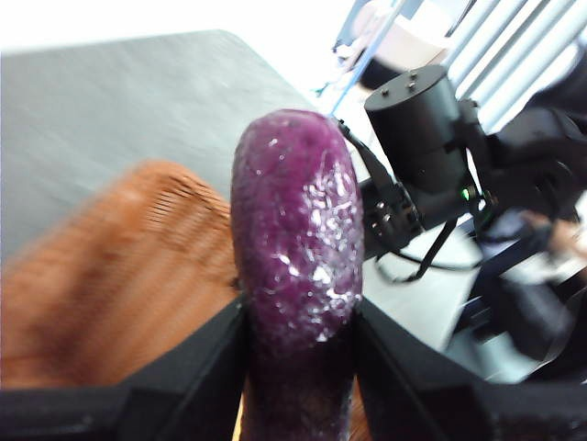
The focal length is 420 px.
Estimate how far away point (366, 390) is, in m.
0.108
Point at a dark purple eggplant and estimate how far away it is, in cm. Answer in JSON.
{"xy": [299, 230], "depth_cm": 10.1}
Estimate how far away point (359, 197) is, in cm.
11.2
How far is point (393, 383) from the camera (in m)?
0.088
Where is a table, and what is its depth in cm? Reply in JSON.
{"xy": [118, 119], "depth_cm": 63.8}
